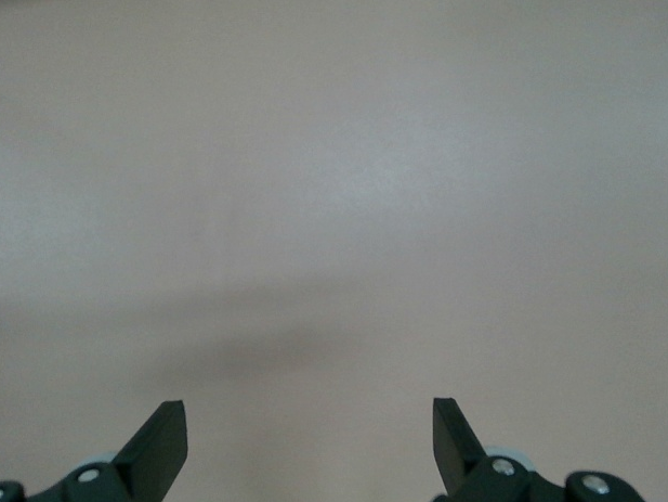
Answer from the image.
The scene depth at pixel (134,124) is 61.8 cm.
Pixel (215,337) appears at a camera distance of 64.5 cm.
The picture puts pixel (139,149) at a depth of 62.1 cm.
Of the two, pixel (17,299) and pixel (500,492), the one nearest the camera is pixel (500,492).
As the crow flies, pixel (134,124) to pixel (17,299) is 32.5 cm.
